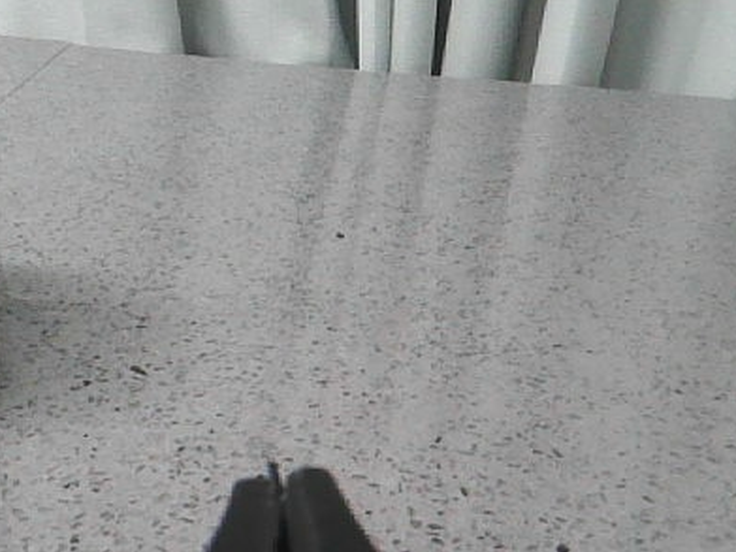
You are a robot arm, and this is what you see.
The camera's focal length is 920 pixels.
Q: Judge whether the spot at pixel column 697, row 53 lies more than 500 millimeters away from the camera.
A: yes
Q: Report the depth value at the spot at pixel column 10, row 42.
A: about 551 millimeters
Q: Looking at this photo, what's the depth of the spot at pixel column 89, row 166?
A: about 397 millimeters
Q: Checking: how far is the spot at pixel column 511, row 2 from my camera right now?
A: about 604 millimeters
Q: Report the depth difference of the spot at pixel column 537, row 309 with respect to the spot at pixel column 128, row 404.
A: about 75 millimeters
Q: Depth reading at the spot at pixel column 477, row 487?
A: about 236 millimeters
Q: Could you tell me how far apart the spot at pixel column 128, row 404 and the spot at pixel column 10, row 42 really are?
A: about 382 millimeters
